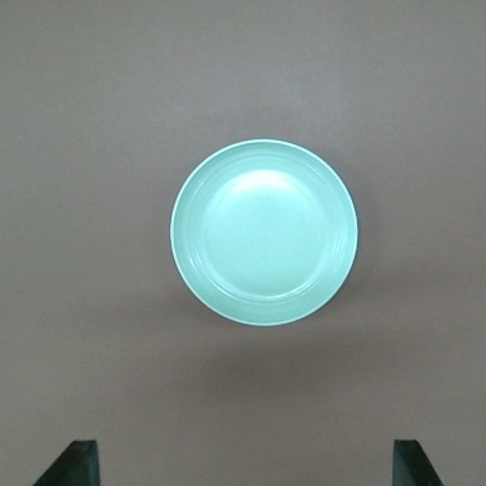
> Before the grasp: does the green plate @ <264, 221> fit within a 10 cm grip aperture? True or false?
false
